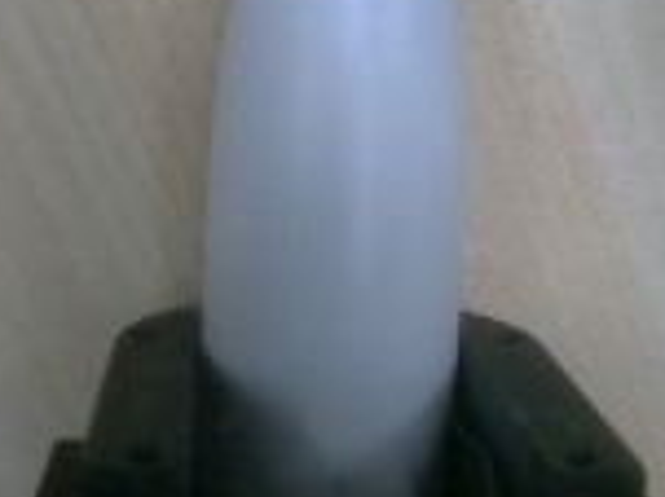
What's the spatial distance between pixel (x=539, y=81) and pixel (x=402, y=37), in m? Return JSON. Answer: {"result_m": 0.034}
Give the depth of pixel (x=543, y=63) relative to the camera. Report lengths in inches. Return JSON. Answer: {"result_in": 4.2}
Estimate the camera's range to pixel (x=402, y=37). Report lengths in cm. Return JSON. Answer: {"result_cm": 7.7}
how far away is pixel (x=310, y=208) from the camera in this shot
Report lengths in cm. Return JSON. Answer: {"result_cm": 7.7}
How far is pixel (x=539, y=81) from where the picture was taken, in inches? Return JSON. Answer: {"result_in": 4.2}
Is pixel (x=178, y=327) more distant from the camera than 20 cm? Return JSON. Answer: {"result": false}
